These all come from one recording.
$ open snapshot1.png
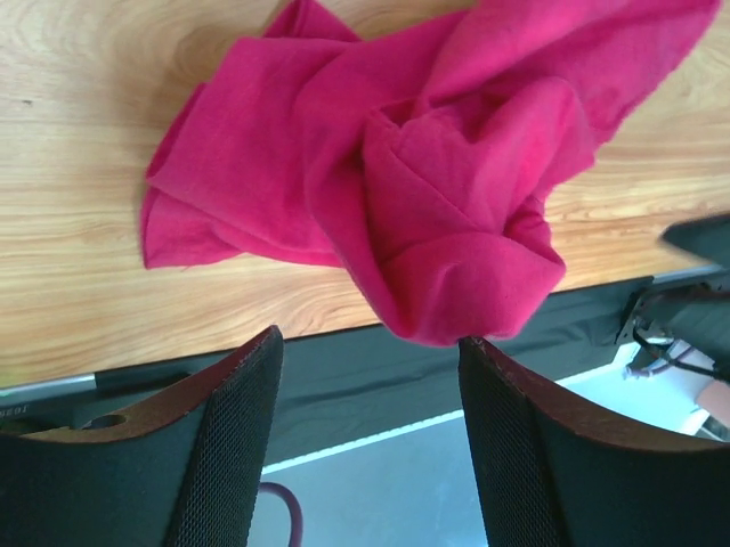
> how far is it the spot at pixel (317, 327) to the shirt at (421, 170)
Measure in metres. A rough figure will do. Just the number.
0.16
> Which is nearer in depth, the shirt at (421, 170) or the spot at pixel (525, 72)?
shirt at (421, 170)
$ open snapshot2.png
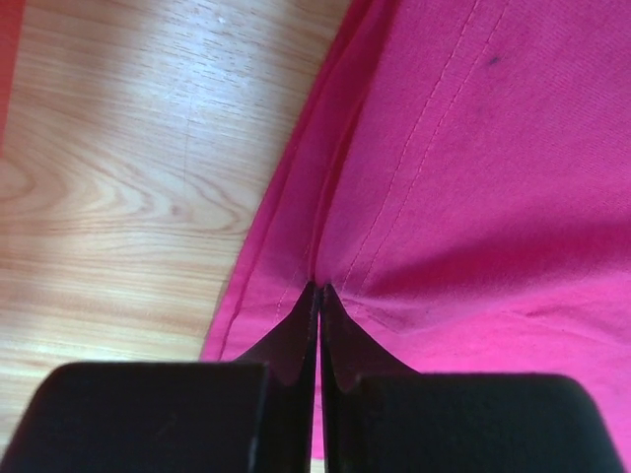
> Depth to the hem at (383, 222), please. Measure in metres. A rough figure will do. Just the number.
0.13
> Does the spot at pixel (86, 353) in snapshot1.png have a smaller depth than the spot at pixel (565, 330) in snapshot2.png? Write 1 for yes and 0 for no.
0
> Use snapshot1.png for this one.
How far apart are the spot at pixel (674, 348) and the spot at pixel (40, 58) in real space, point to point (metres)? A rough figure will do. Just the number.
0.61
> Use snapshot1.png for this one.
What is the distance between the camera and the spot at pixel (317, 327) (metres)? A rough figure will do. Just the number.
0.30
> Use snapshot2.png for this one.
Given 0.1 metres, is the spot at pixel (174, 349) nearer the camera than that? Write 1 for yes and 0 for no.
0
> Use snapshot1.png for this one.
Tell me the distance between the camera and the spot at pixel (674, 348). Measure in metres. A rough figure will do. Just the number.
0.51
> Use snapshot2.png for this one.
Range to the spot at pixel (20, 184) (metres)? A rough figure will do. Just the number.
0.12
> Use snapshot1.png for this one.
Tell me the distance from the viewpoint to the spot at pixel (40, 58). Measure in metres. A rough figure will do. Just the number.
0.17
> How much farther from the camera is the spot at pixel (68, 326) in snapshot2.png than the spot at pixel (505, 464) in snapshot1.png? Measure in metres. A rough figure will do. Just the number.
0.08
